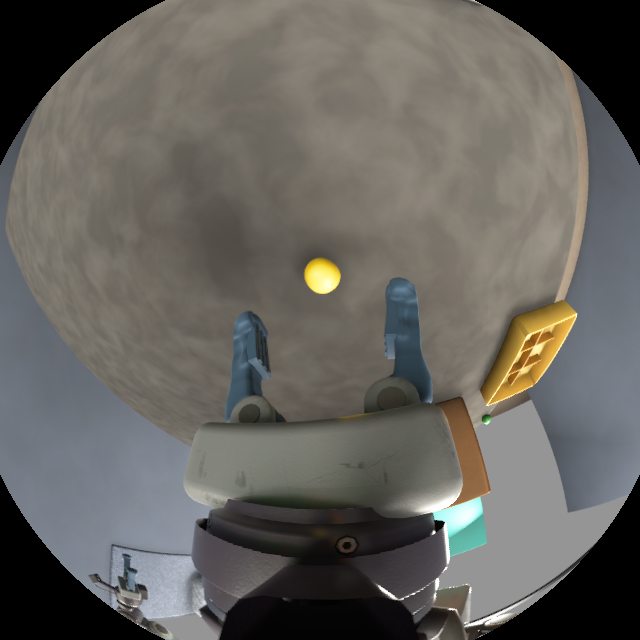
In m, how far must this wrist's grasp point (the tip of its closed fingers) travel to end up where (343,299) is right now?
0.062

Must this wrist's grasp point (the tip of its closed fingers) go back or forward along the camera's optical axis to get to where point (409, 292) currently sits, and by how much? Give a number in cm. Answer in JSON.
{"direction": "back", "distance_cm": 2.6}

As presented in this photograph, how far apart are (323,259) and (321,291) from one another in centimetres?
2.3

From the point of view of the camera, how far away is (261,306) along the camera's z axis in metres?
0.187

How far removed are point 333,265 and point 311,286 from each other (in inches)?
0.85

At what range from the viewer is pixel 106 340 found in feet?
0.759

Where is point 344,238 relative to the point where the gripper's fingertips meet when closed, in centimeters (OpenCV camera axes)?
(1.6, -5.3, 2.4)

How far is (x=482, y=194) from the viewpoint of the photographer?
11.3cm

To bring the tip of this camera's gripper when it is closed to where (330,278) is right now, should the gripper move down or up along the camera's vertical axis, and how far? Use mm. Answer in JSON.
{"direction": "up", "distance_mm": 22}

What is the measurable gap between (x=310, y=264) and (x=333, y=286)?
2.2 centimetres

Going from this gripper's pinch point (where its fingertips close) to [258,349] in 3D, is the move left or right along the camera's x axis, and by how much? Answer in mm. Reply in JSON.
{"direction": "left", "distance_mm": 31}

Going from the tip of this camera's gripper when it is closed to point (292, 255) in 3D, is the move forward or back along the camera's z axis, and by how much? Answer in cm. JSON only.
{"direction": "forward", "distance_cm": 3.3}

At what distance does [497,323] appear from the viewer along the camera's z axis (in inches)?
7.72

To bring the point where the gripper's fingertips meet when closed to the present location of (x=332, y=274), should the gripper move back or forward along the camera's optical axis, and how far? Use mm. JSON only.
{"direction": "forward", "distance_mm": 21}

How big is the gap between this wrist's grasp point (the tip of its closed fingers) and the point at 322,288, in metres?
0.029

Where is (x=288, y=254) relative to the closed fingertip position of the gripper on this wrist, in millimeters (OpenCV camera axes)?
(-25, -43, 33)

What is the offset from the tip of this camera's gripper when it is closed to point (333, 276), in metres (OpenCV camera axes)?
(0.008, -0.024, 0.022)

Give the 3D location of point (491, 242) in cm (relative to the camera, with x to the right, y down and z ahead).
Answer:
(15.1, -6.8, 13.7)

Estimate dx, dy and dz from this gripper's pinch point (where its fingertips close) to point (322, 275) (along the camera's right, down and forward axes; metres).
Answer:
(0.000, -0.024, 0.020)

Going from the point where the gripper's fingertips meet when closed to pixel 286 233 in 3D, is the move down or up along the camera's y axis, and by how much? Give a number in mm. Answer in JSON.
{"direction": "up", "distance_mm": 56}
